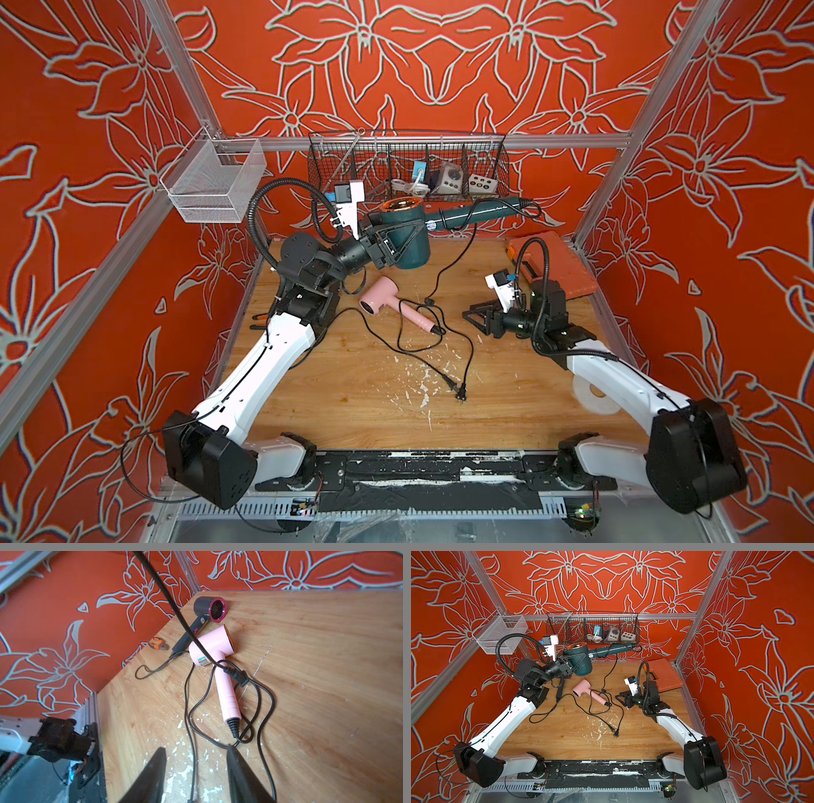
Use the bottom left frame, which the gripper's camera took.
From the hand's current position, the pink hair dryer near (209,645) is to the right.
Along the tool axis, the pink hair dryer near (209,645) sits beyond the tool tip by 0.29 metres.
